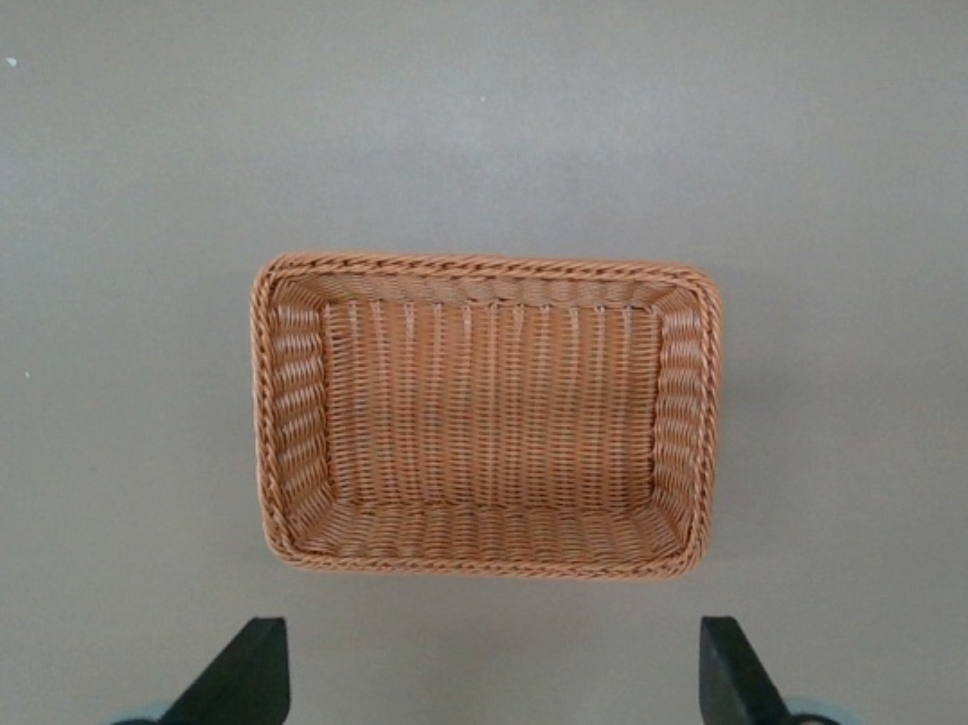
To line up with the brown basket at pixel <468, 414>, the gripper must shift left.
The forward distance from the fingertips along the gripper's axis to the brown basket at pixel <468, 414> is 0.411 m.
